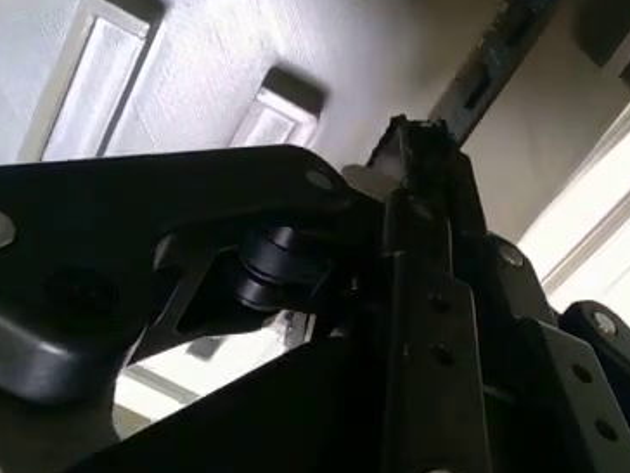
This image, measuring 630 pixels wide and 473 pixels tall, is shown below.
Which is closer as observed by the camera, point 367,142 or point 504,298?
point 504,298

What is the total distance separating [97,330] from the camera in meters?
0.07

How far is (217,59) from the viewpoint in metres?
0.18

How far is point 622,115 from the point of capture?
0.19 metres

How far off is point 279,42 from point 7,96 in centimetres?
7.6

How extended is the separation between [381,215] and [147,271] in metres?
0.05

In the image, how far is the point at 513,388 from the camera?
0.300 ft

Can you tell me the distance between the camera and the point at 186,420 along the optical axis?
7.1 cm

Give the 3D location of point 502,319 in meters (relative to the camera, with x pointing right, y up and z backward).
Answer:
(0.029, -0.013, -0.104)

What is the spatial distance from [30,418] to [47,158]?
0.14 metres

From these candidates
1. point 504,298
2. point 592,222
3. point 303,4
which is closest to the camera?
point 504,298

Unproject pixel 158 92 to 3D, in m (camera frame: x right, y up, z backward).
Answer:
(-0.042, 0.039, -0.189)

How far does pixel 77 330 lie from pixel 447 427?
3.9cm

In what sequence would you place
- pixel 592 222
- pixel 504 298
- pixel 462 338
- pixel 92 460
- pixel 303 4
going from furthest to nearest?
pixel 592 222 > pixel 303 4 > pixel 504 298 > pixel 462 338 > pixel 92 460

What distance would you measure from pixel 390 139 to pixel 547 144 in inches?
2.28

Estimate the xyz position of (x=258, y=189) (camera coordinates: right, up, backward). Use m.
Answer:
(-0.008, 0.007, -0.105)

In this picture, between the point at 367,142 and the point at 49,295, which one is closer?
the point at 49,295

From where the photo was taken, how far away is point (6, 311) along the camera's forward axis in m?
0.07

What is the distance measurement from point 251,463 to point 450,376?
24mm

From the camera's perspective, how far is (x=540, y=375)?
3.41 inches

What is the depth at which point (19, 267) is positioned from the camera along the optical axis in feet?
0.24

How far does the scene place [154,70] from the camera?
7.32 inches

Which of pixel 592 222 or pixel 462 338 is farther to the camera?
pixel 592 222
